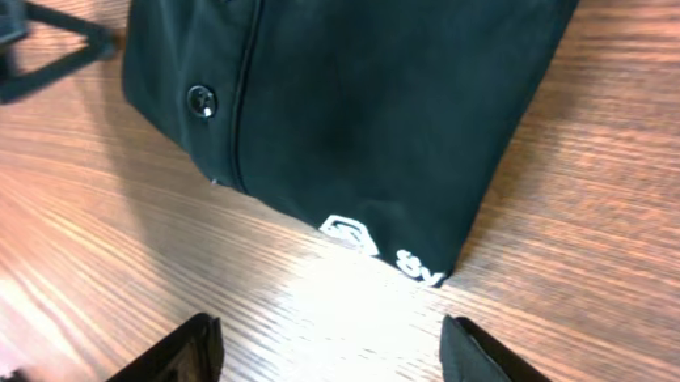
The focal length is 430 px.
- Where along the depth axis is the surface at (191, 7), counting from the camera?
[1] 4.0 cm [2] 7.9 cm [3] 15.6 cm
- [3] 15.6 cm
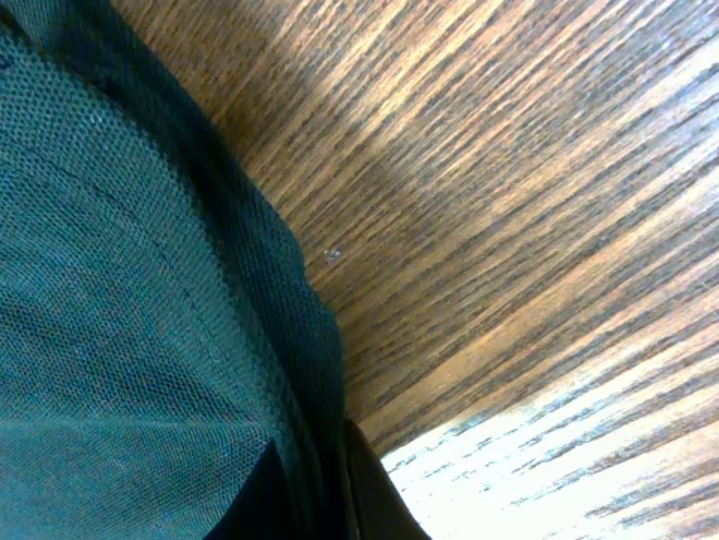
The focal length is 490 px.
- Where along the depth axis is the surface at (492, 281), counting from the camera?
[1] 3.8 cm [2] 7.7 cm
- [2] 7.7 cm
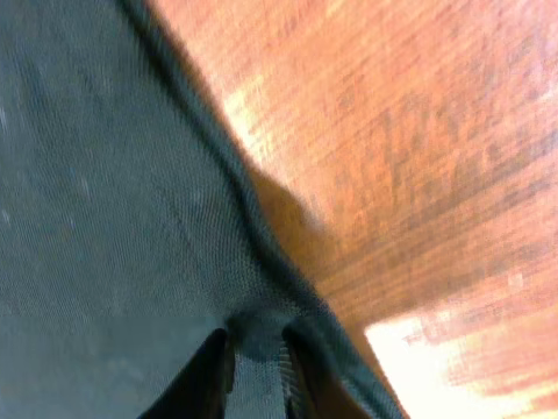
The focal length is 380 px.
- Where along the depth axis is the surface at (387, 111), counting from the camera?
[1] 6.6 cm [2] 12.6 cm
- [1] 6.6 cm
